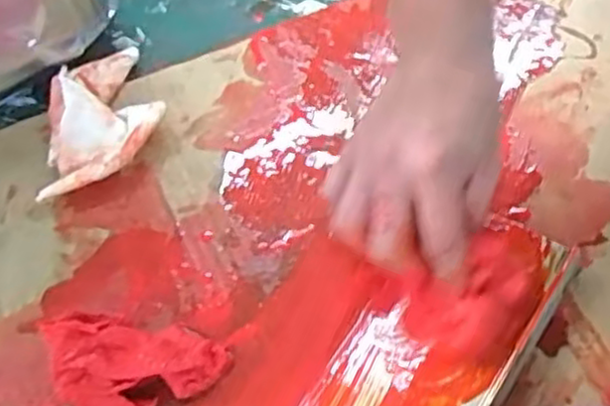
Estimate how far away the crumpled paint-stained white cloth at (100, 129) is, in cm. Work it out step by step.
Edges: (137, 48), (37, 201)
Actual size ≈ 12.8 cm
Apparent size = sqrt((137 - 37)^2 + (201 - 48)^2) = 183 px
Focal length ≈ 710 px
Distance = focal length * actual size / apparent size = 710 * 12.8 / 183 = 49.7 cm
